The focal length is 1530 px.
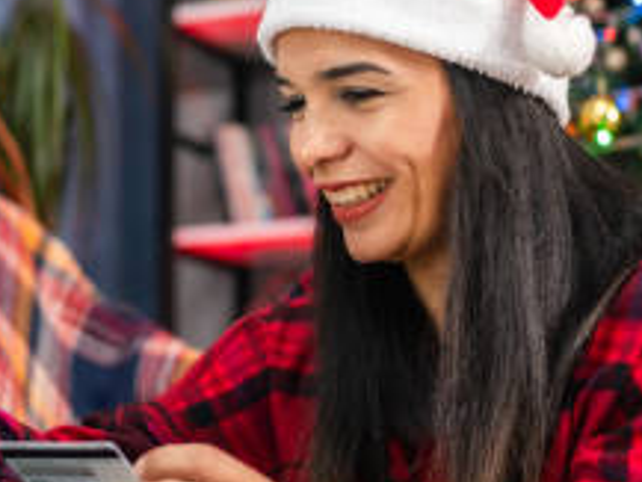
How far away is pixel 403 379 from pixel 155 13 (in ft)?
8.13

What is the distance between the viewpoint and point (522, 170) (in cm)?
111

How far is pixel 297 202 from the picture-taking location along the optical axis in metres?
3.27

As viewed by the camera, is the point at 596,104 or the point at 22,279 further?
the point at 596,104

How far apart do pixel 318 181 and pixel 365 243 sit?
0.06m

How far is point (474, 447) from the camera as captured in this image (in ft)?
3.30

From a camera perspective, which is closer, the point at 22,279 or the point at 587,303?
the point at 587,303

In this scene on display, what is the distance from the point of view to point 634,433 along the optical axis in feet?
3.03

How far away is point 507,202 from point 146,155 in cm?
244

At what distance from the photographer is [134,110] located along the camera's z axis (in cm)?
345

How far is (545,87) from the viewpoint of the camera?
1.15 meters

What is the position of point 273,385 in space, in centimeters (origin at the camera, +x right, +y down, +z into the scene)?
(-4, 12, 126)

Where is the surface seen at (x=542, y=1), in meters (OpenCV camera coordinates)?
(0.16, -0.18, 1.15)

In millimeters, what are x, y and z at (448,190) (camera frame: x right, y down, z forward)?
(92, -37, 1128)

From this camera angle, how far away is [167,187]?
3.24 metres

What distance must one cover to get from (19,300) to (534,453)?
0.90 m

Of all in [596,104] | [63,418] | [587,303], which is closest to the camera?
[587,303]

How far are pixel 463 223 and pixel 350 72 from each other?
15 cm

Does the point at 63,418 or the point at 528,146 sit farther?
the point at 63,418

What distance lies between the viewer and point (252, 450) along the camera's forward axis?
126cm

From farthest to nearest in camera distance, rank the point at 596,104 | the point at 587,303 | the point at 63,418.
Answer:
1. the point at 596,104
2. the point at 63,418
3. the point at 587,303

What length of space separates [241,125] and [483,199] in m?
2.37

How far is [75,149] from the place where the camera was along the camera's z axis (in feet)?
10.1
